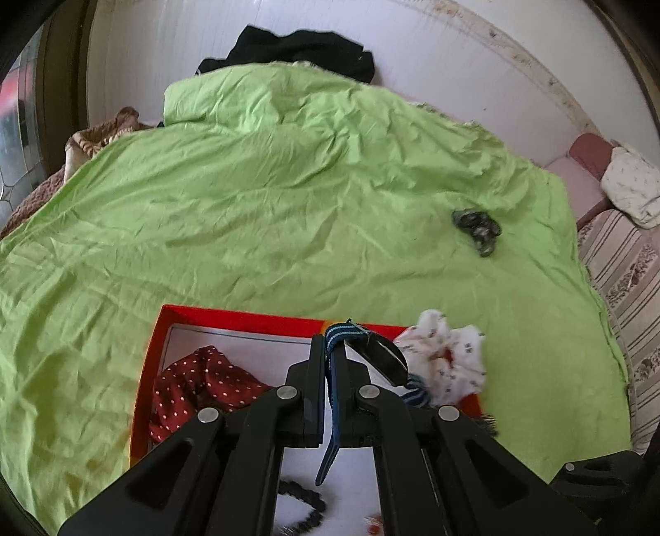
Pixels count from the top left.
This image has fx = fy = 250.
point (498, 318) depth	29.9 centimetres
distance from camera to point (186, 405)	11.3 centimetres
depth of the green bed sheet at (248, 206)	30.0 centimetres
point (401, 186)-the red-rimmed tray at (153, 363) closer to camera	the red-rimmed tray at (153, 363)
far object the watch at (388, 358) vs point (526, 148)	point (526, 148)
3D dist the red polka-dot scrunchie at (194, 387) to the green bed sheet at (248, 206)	23.4 centimetres
